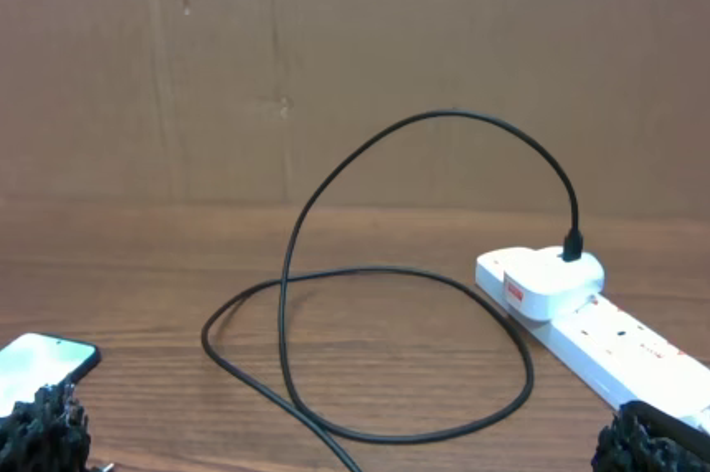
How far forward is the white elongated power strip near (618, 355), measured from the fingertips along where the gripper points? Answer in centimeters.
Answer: 20.6 cm
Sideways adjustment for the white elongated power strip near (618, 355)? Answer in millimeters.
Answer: 167 mm right
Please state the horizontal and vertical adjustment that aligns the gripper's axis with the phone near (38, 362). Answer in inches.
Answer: 9.0 in left, 6.9 in down
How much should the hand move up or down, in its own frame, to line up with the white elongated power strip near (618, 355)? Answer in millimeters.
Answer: 142 mm down
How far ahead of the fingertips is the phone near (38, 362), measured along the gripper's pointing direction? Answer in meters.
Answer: 0.236 m
